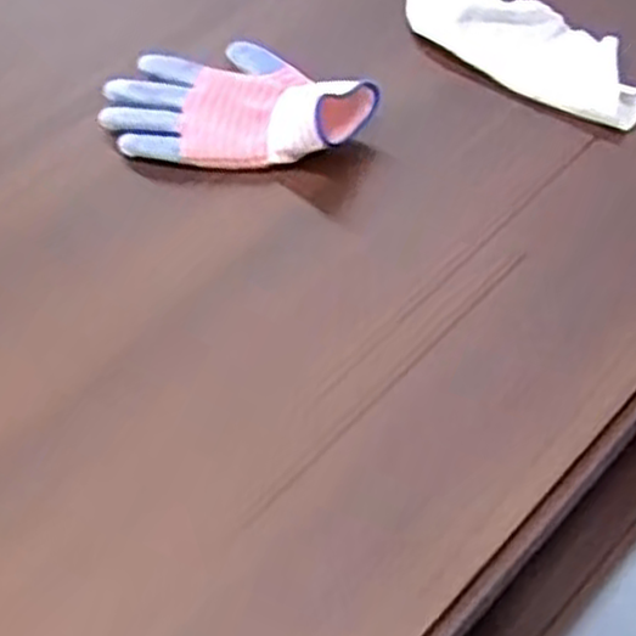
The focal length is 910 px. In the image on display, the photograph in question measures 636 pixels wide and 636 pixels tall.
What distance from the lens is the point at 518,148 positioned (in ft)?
2.00

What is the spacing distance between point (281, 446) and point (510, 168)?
0.24m

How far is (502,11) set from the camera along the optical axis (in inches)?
25.71

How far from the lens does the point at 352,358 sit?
1.801 feet

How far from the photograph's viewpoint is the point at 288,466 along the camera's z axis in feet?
1.72

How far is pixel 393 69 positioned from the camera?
0.65m

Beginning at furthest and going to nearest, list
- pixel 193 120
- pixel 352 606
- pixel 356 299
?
1. pixel 193 120
2. pixel 356 299
3. pixel 352 606

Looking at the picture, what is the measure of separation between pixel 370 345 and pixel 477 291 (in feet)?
0.26

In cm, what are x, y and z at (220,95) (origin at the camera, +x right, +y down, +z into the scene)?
(-6.7, -15.4, 63.1)

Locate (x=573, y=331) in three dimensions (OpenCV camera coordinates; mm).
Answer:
(159, 8, 560)

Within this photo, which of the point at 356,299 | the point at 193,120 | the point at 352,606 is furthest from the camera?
the point at 193,120

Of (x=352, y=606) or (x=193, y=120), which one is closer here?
(x=352, y=606)

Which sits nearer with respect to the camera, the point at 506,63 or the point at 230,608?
the point at 230,608

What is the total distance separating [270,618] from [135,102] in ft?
1.18

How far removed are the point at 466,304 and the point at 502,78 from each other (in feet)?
0.60

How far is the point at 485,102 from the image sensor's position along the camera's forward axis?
629 mm

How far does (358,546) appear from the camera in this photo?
1.687ft

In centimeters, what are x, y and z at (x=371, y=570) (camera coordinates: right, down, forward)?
(3.0, 14.0, 51.1)

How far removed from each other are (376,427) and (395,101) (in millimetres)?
241

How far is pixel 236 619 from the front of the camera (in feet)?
1.66

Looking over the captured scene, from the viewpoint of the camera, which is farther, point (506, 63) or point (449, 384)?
point (506, 63)

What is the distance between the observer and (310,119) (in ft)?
1.96

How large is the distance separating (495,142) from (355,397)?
210 millimetres
